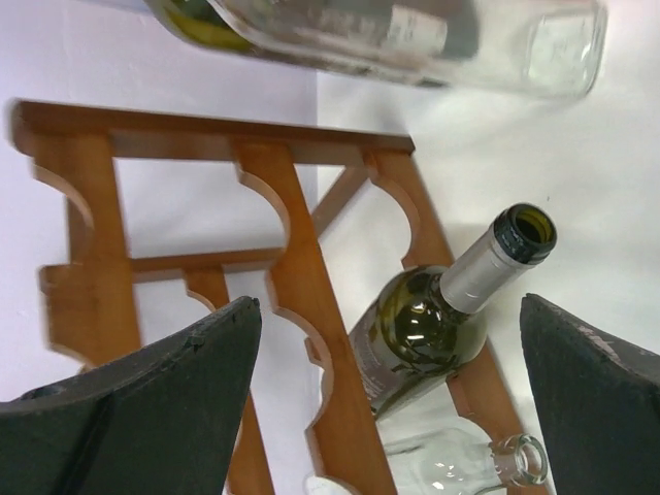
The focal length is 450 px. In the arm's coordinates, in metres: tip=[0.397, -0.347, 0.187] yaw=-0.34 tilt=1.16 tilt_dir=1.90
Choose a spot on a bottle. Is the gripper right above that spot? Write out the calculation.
Bottle: pixel (416, 337)
Spot straight below the gripper: (636, 267)
Error right in the image: about -0.086 m
Error up in the image: about -0.044 m
Image right, in the arm's axes = (cos(yaw), sin(yaw)) = (cos(-0.34), sin(-0.34)) = (0.943, -0.333)
Image up, in the arm's axes = (-sin(yaw), cos(yaw)) = (0.333, 0.943)
Move = error right * image right + error up * image up = -0.086 * (0.943, -0.333) + (-0.044) * (0.333, 0.943) = (-0.096, -0.013) m
Goal = tip + move = (0.397, -0.347) + (-0.096, -0.013) = (0.301, -0.360) m
Distance to move = sqrt((-0.096)^2 + (-0.013)^2) = 0.097 m
Lined up (within 0.02 m)? 0.097 >= 0.02, so no
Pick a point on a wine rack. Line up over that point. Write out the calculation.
Wine rack: pixel (73, 138)
Spot straight below the gripper: (636, 267)
Error right in the image: about -0.178 m
Error up in the image: about 0.073 m
Image right, in the arm's axes = (cos(yaw), sin(yaw)) = (cos(-0.34), sin(-0.34)) = (0.943, -0.333)
Image up, in the arm's axes = (-sin(yaw), cos(yaw)) = (0.333, 0.943)
Move = error right * image right + error up * image up = -0.178 * (0.943, -0.333) + 0.073 * (0.333, 0.943) = (-0.144, 0.128) m
Goal = tip + move = (0.397, -0.347) + (-0.144, 0.128) = (0.253, -0.219) m
Distance to move = sqrt((-0.144)^2 + 0.128^2) = 0.193 m
Lined up before the move (within 0.02 m)? 0.193 >= 0.02, so no
